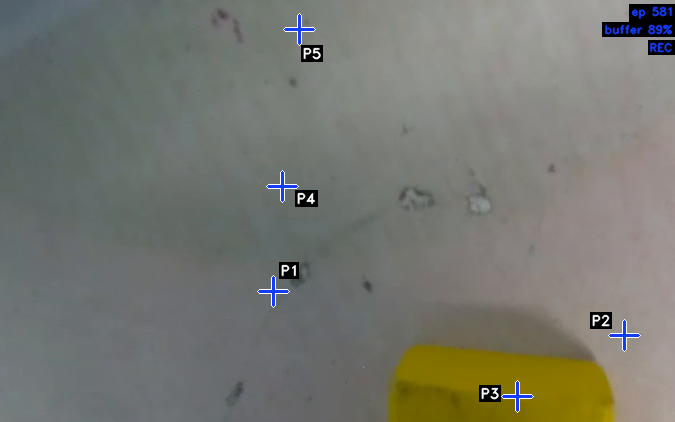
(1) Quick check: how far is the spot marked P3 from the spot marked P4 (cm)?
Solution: 4.3
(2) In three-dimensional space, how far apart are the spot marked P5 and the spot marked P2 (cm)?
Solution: 6.0
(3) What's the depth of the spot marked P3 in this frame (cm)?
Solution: 6.8
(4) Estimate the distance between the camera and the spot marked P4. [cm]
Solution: 8.6
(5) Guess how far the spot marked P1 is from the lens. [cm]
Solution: 8.8
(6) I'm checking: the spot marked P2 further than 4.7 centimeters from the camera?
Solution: Yes
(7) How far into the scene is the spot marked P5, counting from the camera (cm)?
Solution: 8.2
